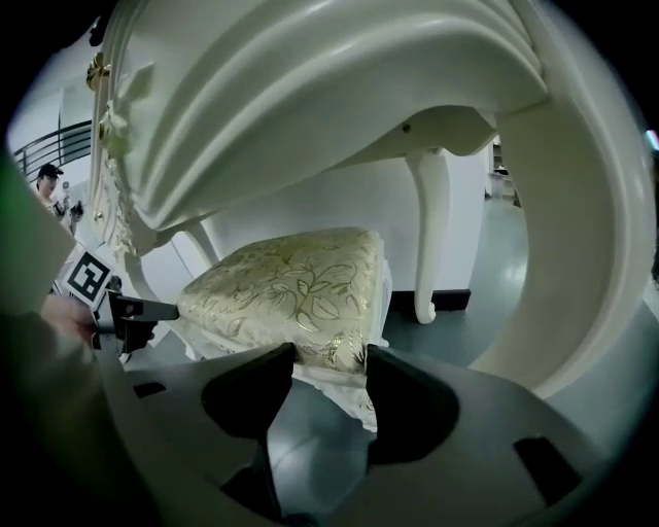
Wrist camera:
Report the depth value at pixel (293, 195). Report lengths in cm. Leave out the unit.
46.4

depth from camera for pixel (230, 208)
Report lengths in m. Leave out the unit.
0.556

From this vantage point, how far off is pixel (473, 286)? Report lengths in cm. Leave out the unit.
44.7

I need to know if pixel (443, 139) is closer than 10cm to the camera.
Nope

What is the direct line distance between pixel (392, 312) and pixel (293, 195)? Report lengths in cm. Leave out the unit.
55.6

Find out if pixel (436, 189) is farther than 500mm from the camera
Nope

